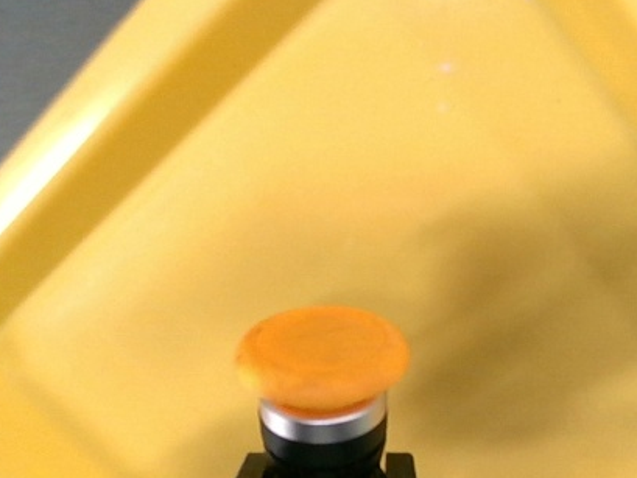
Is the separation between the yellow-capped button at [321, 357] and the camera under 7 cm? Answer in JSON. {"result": false}
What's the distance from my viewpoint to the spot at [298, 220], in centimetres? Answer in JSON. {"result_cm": 18.4}
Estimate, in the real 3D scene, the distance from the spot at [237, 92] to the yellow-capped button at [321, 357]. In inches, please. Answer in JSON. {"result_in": 3.4}
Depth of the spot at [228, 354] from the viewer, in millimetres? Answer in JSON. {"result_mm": 204}
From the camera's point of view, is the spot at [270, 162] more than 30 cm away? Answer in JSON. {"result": false}
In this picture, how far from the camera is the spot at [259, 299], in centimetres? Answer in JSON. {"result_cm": 19.6}
